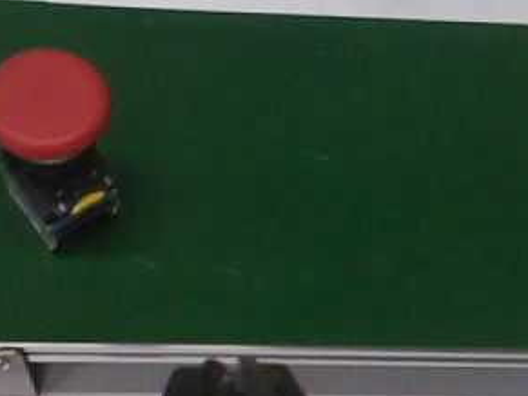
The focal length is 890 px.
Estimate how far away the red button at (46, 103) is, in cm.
28.9
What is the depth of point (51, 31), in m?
0.36
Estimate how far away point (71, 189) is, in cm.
30.2
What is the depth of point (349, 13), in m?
0.47
